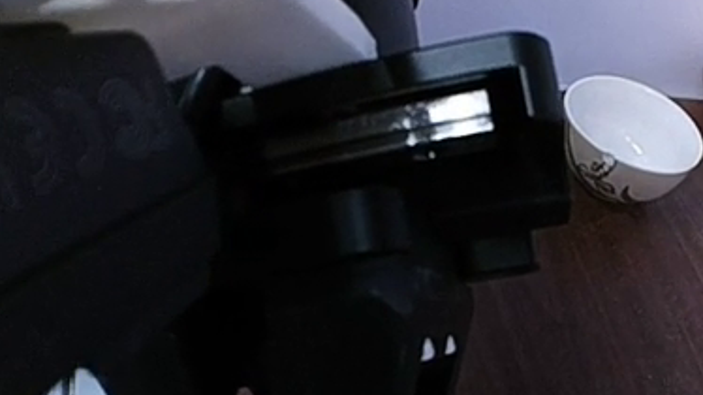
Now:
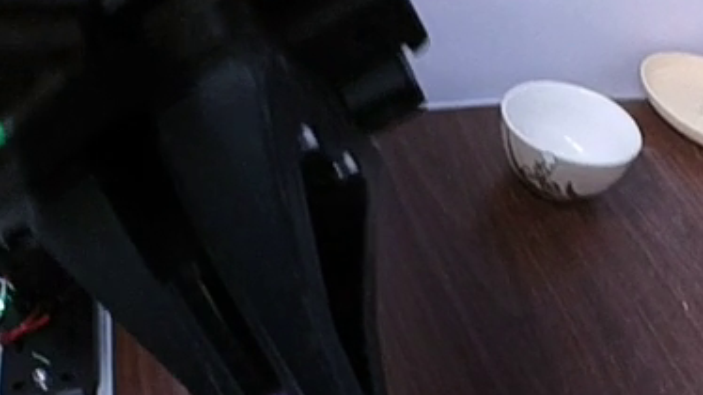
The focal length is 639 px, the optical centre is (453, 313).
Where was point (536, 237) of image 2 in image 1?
[585, 239]
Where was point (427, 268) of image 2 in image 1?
hidden
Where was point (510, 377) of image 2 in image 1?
[546, 386]
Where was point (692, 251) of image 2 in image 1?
out of view
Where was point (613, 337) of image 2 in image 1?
[653, 354]
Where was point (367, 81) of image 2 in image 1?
moved
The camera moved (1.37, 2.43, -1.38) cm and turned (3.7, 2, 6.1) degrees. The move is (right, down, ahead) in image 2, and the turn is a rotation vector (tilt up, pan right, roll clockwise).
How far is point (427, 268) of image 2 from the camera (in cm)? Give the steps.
Match in image 1: hidden, so can't triangulate
Depth ≈ 45.8 cm
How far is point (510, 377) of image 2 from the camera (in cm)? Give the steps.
Match in image 1: (546, 386)
Lens distortion: small
Corrected for the turn = (546, 386) rotated by (-3.7, -2, -6.1) degrees = (534, 418)
Shift in y = 418 − 377 = 41 px
Pixels from centre = 418 − 313 = 105 px
Depth = (focal length × move down − pixels from centre × move ahead) / shift = (639 × 2.43 − 105 × (-1.38)) / 41 = (1552.77 − (-144.9)) / 41 = 1697.67 / 41 = 41.4 cm
